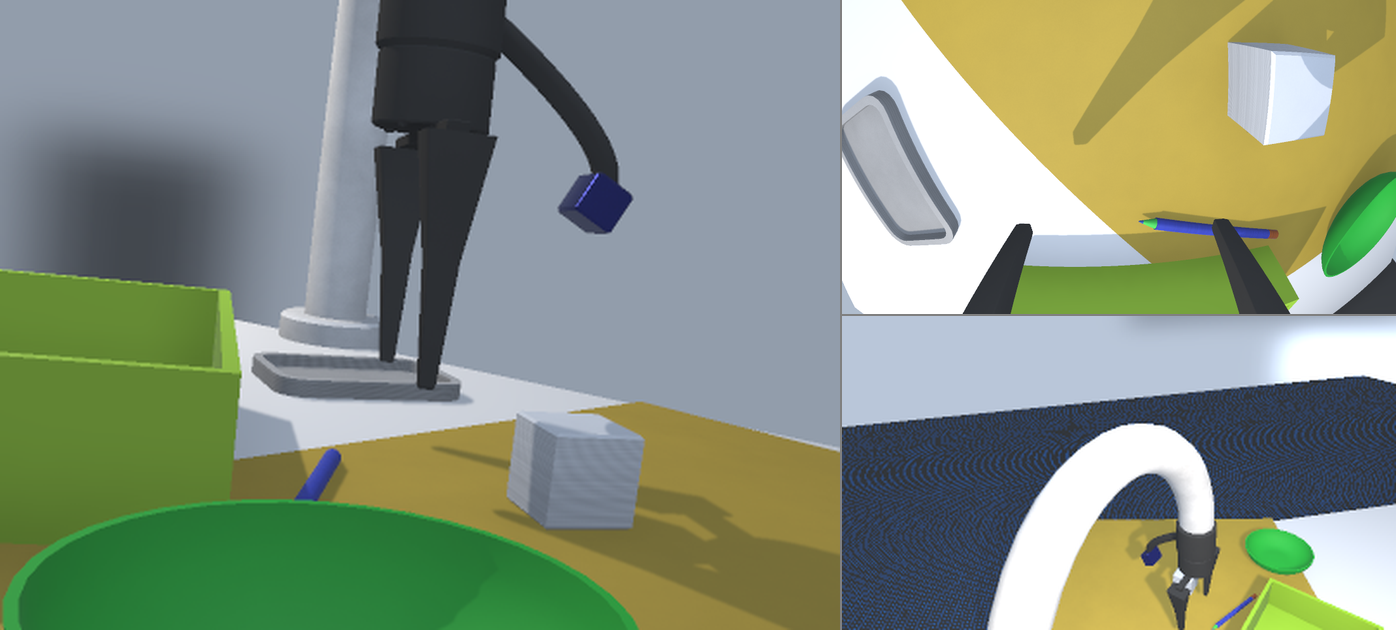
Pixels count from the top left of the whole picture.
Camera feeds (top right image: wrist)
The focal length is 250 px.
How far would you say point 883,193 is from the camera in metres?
0.140

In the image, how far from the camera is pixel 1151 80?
0.395 ft

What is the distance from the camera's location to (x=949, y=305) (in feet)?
0.761

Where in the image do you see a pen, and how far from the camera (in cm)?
(1205,228), 16.5 cm

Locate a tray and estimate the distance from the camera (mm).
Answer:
[892, 175], 133 mm

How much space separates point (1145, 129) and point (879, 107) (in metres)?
0.166

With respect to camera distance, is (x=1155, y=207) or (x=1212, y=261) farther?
(x=1212, y=261)

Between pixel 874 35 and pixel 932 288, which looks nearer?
pixel 874 35

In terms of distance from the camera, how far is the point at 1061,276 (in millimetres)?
178

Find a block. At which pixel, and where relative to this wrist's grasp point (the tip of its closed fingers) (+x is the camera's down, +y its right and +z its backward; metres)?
(1278, 90), offset (-0.060, 0.063, 0.028)

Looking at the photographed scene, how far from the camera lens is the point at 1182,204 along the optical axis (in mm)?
161

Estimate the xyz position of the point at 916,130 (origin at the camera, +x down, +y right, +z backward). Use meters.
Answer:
(-0.017, -0.130, -0.122)

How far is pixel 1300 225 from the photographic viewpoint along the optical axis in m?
0.189

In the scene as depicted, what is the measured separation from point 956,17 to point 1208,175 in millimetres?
172

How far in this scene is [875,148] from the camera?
4.78 inches

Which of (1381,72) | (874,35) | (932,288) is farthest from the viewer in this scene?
(932,288)

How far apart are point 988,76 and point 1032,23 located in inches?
1.42

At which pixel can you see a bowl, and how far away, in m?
(1363,227), 0.199 m

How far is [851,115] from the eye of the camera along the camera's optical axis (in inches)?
3.90

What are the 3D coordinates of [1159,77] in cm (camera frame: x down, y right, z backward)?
(-4.0, 2.1, -12.0)

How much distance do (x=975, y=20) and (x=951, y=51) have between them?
0.071 feet
